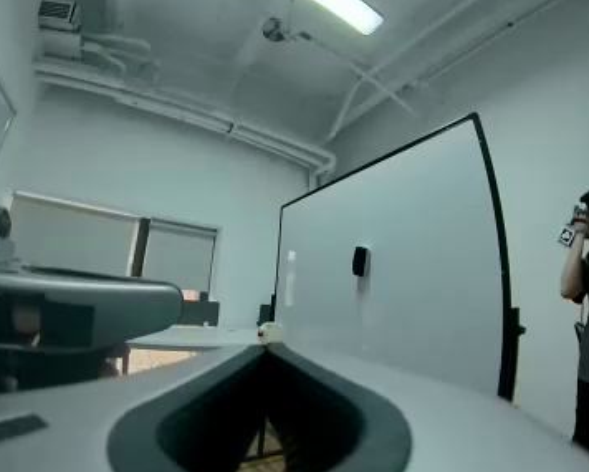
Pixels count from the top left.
**Can you tell how far the surface at <191, 33> is from the camera, in m? Answer in a sentence.**
Measured from the camera, the surface at <191, 33> is 1.80 metres away.

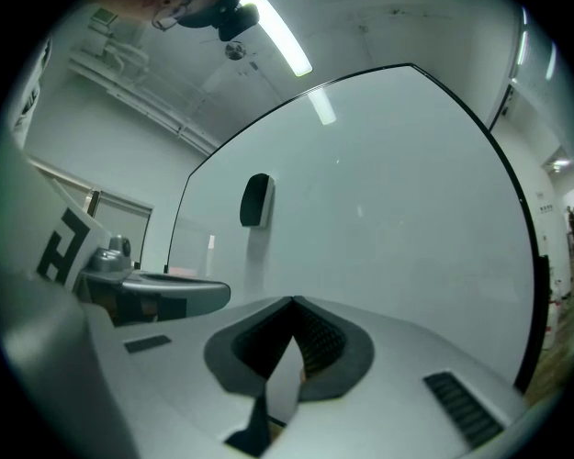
**Can you tell how far the surface at <172, 211> is from the camera, in m? Answer in a sentence.**
Measured from the camera, the surface at <172, 211> is 1.45 metres away.

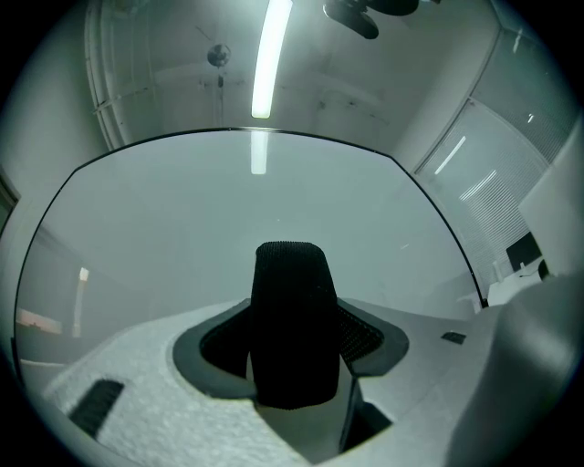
**Can you tell how far the surface at <348, 212> is from the camera, in m? Answer in a sentence.**
Measured from the camera, the surface at <348, 212> is 0.18 metres away.

